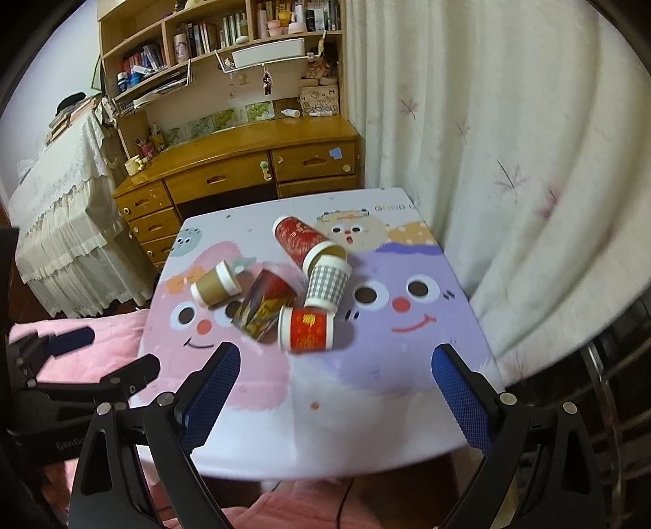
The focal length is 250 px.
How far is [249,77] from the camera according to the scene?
1.19 m

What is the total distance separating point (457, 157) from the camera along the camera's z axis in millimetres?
470

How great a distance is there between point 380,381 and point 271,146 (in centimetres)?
106.5

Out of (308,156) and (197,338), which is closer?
(197,338)

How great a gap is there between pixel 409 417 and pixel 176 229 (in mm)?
1454

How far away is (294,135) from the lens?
1.08 meters

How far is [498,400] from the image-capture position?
0.07 meters

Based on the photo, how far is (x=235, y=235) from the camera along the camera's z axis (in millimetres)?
692

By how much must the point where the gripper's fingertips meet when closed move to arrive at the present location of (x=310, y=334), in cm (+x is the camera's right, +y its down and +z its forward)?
(-4.0, 5.7, 28.3)

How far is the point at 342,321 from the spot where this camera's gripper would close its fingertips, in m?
0.37

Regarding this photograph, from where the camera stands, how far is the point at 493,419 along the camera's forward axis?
0.198ft

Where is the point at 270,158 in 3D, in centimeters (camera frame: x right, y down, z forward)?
(-29.8, -56.8, 105.7)

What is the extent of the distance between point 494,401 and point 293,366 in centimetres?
40.7

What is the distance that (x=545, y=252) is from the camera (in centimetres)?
24.8

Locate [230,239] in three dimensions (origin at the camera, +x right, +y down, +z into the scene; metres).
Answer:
(-0.302, -0.117, 0.684)

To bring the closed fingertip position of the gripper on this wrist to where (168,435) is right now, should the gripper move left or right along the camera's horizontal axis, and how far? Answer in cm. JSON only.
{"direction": "left", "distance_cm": 5.1}

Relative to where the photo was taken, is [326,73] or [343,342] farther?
[326,73]

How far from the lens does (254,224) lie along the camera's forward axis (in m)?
0.72

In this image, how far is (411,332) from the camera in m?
0.47

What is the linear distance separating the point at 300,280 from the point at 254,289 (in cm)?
13.9

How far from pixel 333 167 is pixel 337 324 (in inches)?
35.71

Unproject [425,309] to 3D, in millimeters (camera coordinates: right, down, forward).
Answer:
(194, 64, 501)

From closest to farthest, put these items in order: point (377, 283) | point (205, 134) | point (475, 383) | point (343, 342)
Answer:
1. point (475, 383)
2. point (343, 342)
3. point (377, 283)
4. point (205, 134)

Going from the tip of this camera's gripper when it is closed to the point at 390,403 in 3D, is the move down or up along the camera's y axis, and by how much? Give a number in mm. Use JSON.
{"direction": "down", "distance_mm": 176}

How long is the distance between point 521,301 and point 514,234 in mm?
106

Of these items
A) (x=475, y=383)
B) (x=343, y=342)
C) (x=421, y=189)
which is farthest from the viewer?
(x=421, y=189)
